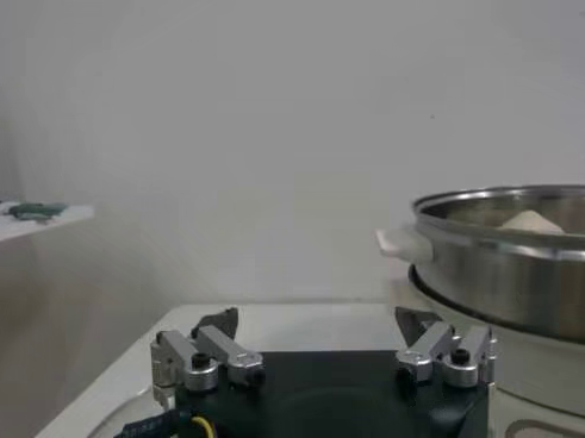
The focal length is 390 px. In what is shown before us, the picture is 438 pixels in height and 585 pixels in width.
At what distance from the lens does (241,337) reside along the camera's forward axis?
2.001 feet

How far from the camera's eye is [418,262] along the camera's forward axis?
1.092 feet

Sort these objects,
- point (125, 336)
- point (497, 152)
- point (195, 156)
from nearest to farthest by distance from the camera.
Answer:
point (497, 152)
point (195, 156)
point (125, 336)

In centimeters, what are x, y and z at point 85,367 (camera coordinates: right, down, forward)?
(-44.0, 31.5, 82.8)

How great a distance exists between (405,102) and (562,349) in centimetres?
49.2

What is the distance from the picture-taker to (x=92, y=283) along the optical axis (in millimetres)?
788

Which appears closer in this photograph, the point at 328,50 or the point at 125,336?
the point at 328,50

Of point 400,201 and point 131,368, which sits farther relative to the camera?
point 400,201

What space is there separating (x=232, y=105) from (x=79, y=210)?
30.6cm

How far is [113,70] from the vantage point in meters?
0.705

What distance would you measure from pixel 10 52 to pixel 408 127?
2.408ft

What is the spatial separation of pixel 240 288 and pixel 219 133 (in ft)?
0.953

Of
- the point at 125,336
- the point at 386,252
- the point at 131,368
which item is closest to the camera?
the point at 386,252

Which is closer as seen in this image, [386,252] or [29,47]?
[386,252]

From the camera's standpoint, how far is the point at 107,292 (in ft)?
2.583

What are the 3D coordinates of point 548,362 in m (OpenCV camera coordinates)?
(0.170, 0.095, 0.253)

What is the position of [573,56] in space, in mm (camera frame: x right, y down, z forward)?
(443, -256, 606)

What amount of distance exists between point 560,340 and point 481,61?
0.523 m

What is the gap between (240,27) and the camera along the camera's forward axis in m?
0.664

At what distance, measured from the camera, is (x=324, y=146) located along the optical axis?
2.237 ft

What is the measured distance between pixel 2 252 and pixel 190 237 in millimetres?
402

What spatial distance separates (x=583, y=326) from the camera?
0.778 feet

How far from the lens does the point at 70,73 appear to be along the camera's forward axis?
0.716m
